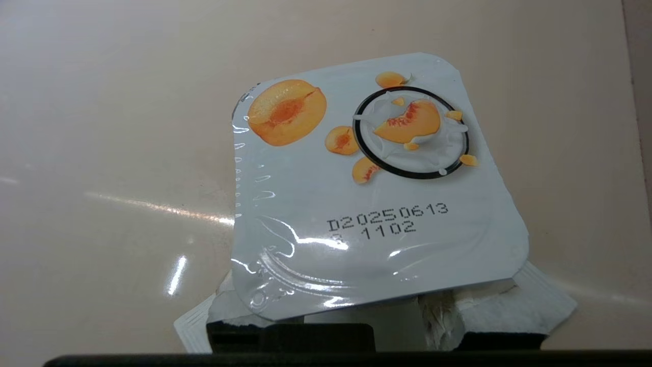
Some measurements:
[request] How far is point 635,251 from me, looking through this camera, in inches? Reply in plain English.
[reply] Close to 5.2 inches.
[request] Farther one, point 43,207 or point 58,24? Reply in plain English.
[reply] Point 58,24 is farther.
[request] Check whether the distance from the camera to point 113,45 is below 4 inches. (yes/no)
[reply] no
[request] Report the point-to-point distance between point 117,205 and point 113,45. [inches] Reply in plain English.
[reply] The distance is about 5.1 inches.
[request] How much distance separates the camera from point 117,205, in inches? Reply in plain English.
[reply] About 7.0 inches from the camera.
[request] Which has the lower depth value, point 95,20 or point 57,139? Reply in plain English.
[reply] That's point 57,139.
